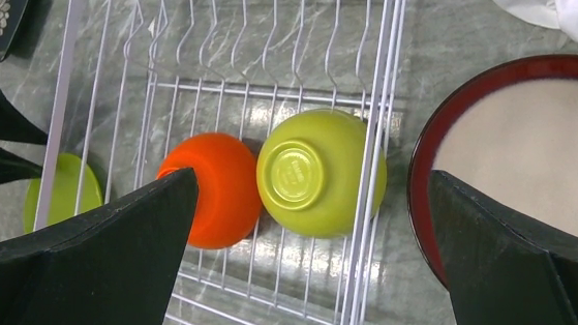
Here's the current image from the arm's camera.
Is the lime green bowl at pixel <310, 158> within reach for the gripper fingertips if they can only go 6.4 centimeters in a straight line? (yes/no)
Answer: no
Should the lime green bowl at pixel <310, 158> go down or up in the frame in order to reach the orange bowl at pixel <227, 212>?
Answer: down
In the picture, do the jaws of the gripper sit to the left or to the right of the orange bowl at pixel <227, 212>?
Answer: right
